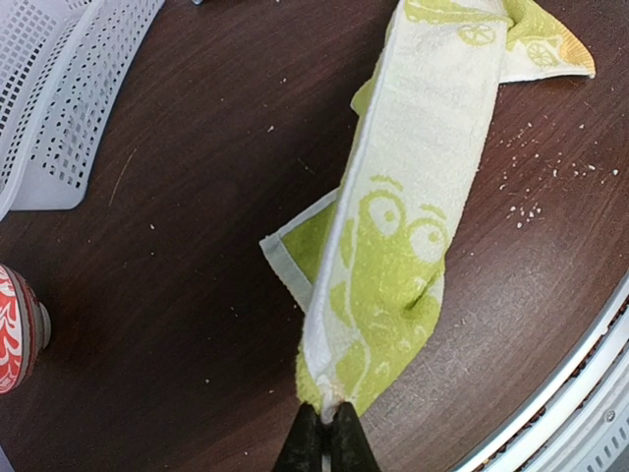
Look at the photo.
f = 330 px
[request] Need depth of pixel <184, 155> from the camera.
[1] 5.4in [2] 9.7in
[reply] [2] 9.7in
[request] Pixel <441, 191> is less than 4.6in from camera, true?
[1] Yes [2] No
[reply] [2] No
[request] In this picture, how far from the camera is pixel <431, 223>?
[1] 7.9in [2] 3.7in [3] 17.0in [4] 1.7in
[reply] [1] 7.9in
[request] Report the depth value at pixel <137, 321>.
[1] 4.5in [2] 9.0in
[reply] [2] 9.0in
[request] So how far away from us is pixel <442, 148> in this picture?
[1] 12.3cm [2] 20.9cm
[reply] [2] 20.9cm
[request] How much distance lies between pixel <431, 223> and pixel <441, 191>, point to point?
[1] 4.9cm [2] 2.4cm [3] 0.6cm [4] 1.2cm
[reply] [2] 2.4cm
